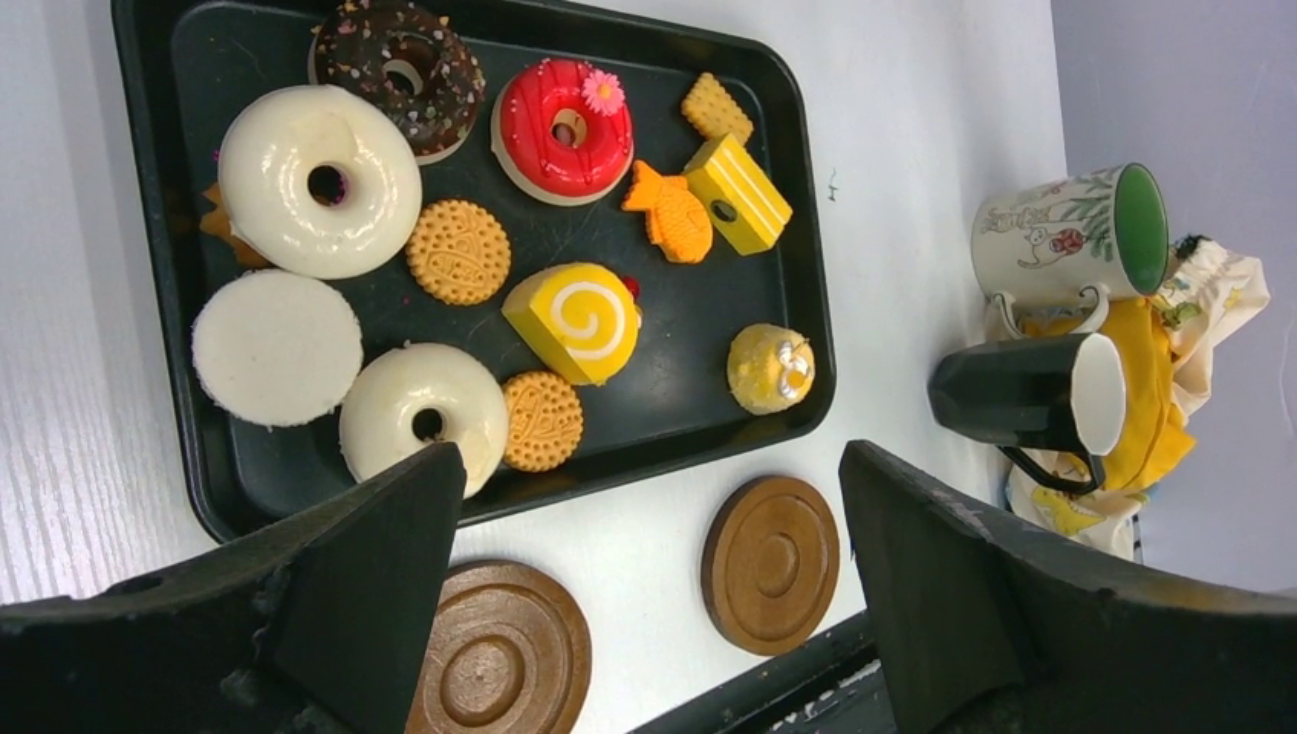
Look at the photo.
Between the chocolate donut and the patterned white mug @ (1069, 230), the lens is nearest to the chocolate donut.
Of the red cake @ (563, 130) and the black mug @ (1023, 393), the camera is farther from the black mug.
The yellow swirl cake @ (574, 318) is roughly 6.0 centimetres across.
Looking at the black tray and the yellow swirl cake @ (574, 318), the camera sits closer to the black tray.
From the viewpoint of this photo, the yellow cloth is 50.0 centimetres away.
